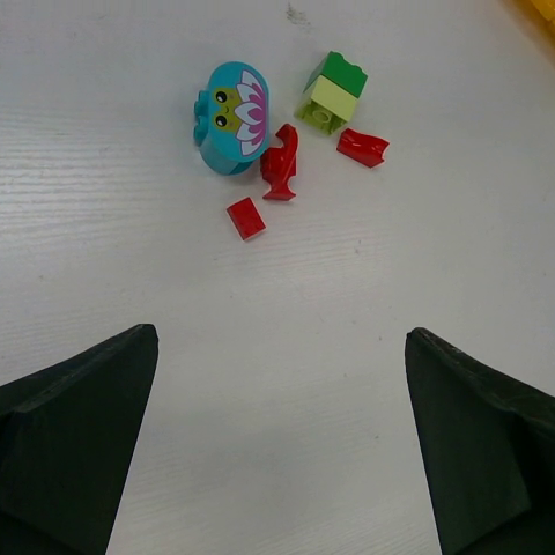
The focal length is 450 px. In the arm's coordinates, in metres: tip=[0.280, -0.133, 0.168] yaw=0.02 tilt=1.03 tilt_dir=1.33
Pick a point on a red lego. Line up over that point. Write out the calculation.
Red lego: at (278, 161)
Going straight down, the gripper lands at: (193, 332)
Gap right in the image ≈ 0.049 m
Gap up in the image ≈ 0.112 m
Image right, in the arm's axes = (cos(yaw), sin(yaw)) = (cos(0.02), sin(0.02)) = (1.000, 0.020)
Image up, in the arm's axes = (-sin(yaw), cos(yaw)) = (-0.020, 1.000)
Move = gap right × image right + gap up × image up = 0.049 × (1.000, 0.020) + 0.112 × (-0.020, 1.000) = (0.047, 0.113) m
Goal = tip + move = (0.280, -0.133) + (0.047, 0.113) = (0.327, -0.020) m
Length of the move = √(0.047² + 0.113²) = 0.122 m
Lined up before moving (within 0.02 m)? 0.122 ≥ 0.02, so no
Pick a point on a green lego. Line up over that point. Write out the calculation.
Green lego: at (343, 74)
Going straight down, the gripper lands at: (193, 332)
Gap right in the image ≈ 0.088 m
Gap up in the image ≈ 0.172 m
Image right, in the arm's axes = (cos(yaw), sin(yaw)) = (cos(0.02), sin(0.02)) = (1.000, 0.020)
Image up, in the arm's axes = (-sin(yaw), cos(yaw)) = (-0.020, 1.000)
Move = gap right × image right + gap up × image up = 0.088 × (1.000, 0.020) + 0.172 × (-0.020, 1.000) = (0.085, 0.174) m
Goal = tip + move = (0.280, -0.133) + (0.085, 0.174) = (0.365, 0.041) m
Length of the move = √(0.085² + 0.174²) = 0.194 m
Lined up before moving (within 0.02 m)? 0.194 ≥ 0.02, so no
